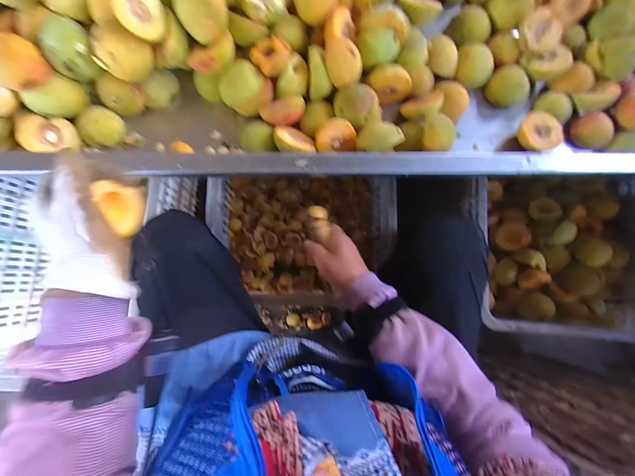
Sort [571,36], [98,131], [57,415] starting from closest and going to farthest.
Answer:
[57,415]
[98,131]
[571,36]

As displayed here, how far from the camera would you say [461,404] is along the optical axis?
27.2 centimetres

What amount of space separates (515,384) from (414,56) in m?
0.577

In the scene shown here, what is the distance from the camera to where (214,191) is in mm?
536

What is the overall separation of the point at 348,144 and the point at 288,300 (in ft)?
1.074

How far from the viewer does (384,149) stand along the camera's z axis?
38.6 centimetres

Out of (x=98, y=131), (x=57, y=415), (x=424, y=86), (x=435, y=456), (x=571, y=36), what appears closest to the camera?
(x=435, y=456)

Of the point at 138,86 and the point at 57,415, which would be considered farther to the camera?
the point at 138,86

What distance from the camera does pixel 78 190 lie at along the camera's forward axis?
234mm

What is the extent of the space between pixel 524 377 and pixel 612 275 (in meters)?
0.295

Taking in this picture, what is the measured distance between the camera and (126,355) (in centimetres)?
25.1

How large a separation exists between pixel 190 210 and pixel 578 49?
0.813m

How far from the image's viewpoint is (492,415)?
0.848 ft

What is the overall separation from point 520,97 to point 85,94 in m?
0.618

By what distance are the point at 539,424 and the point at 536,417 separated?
15 millimetres

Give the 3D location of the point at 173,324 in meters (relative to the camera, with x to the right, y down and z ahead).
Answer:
(-0.163, 0.099, 0.324)

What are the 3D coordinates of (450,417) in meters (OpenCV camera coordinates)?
(0.126, 0.171, 0.271)

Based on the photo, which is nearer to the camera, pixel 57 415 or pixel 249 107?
pixel 57 415

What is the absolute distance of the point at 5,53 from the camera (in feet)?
1.012

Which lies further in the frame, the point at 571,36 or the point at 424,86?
the point at 571,36

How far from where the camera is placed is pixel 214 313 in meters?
0.346

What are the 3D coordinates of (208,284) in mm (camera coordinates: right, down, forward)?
(-133, 56, 346)

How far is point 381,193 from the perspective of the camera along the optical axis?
602mm
